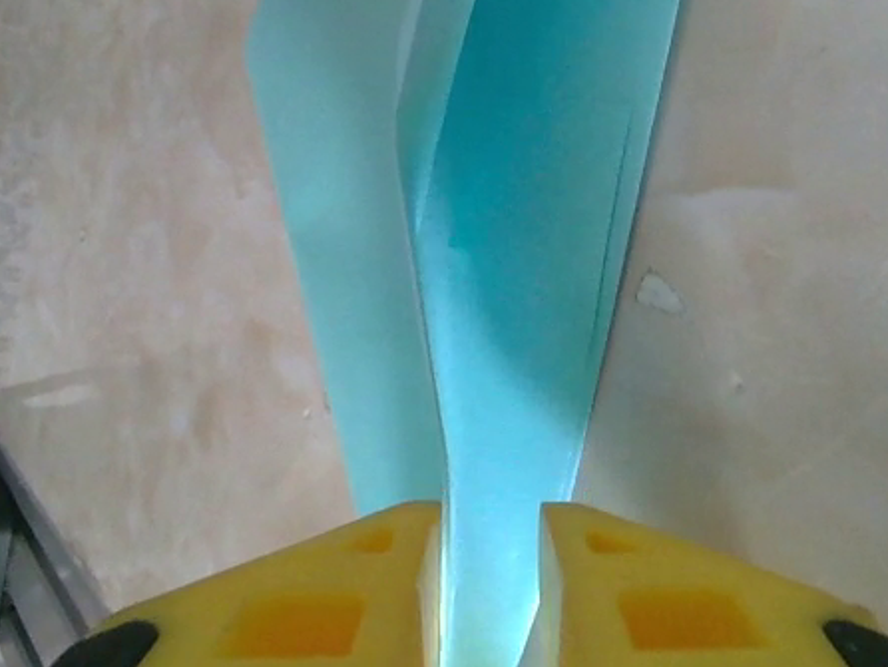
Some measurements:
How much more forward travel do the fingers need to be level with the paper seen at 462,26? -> It's 5.7 cm.
